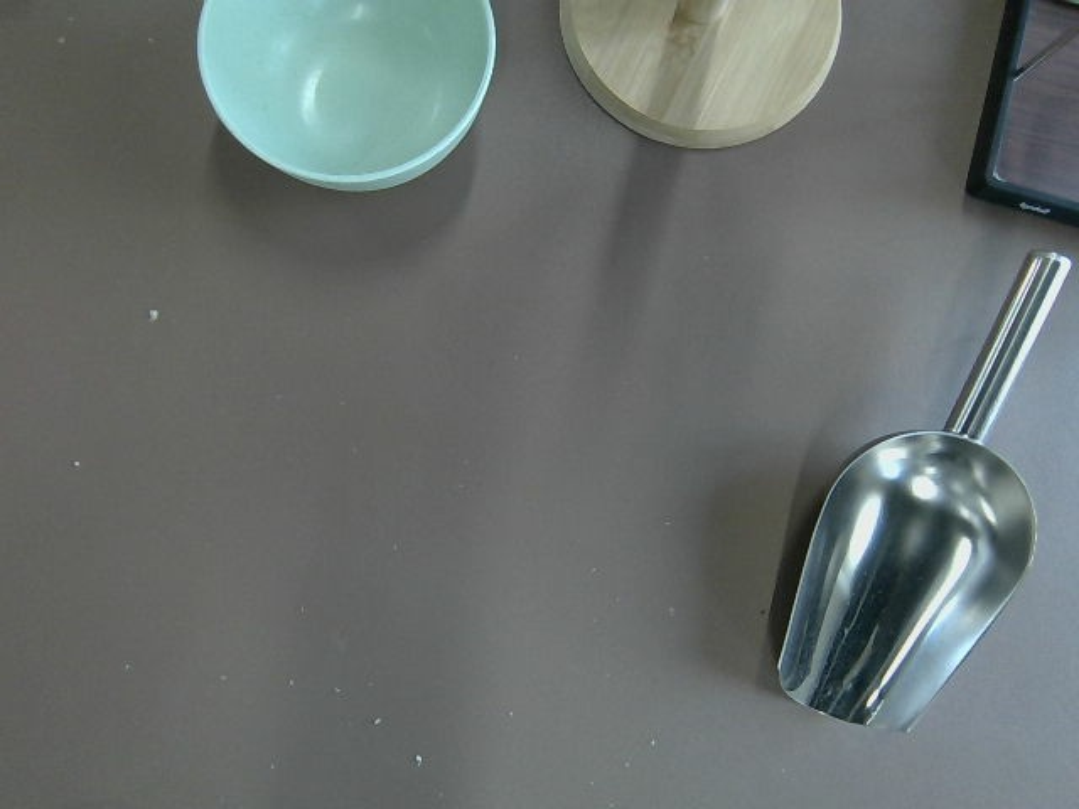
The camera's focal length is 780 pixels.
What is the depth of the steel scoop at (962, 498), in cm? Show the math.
True size ≈ 8.3 cm
Opposite edges: (873, 443), (1034, 542)
Apparent size = sqrt((1034 - 873)^2 + (542 - 443)^2) = 189 px
Depth = focal length * true size / apparent size = 780 * 8.3 / 189 = 34.3 cm
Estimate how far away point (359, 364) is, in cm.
39.3
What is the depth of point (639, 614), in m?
0.384
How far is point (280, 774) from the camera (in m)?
0.372
